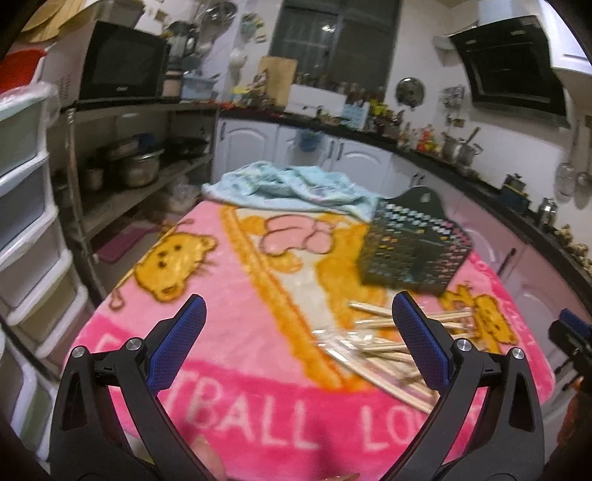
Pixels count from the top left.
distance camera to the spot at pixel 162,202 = 1.032 meters
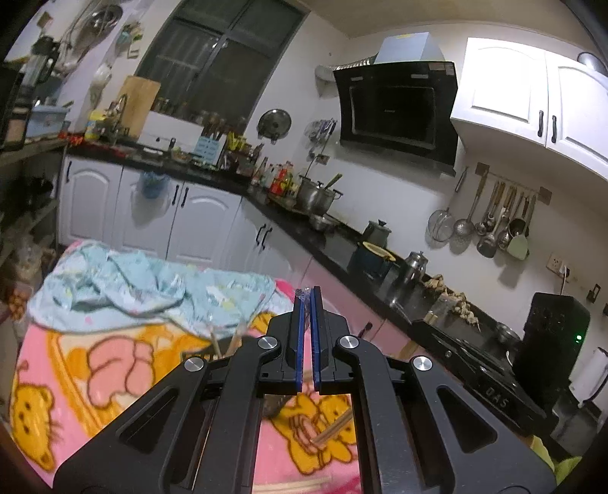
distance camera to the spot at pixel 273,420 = 0.331 meters
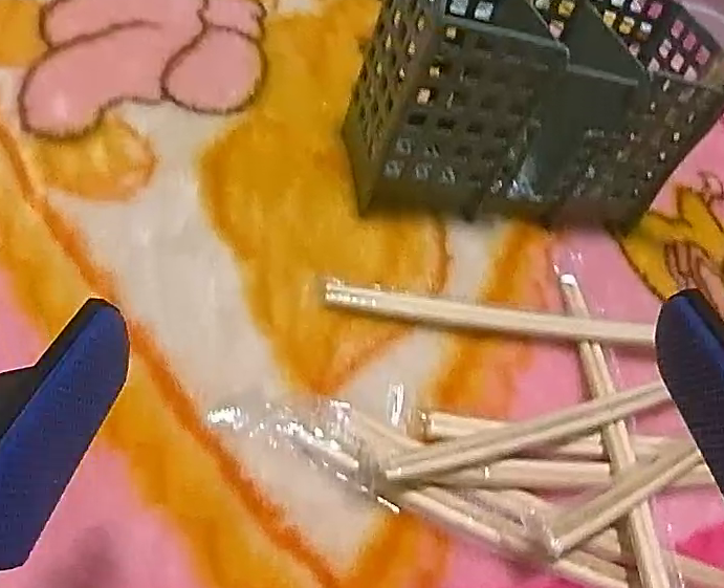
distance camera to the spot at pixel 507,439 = 0.229 meters
